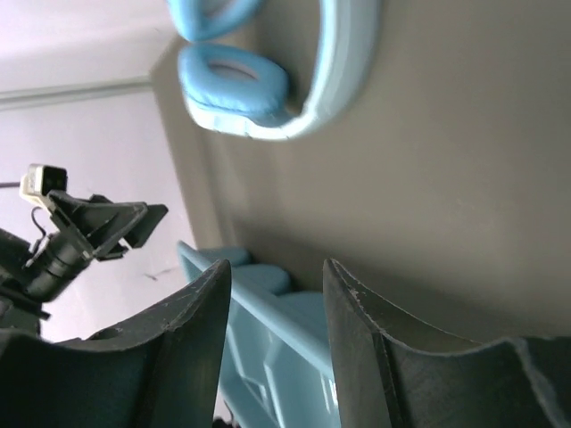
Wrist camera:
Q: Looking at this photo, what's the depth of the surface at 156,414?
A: 6.4 centimeters
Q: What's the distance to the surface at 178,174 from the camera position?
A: 81.6 centimeters
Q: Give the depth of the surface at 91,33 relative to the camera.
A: 47.7 centimeters
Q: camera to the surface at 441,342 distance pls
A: 6.5 centimeters
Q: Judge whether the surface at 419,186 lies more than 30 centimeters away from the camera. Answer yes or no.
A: No
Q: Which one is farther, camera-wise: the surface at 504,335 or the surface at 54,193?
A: The surface at 54,193
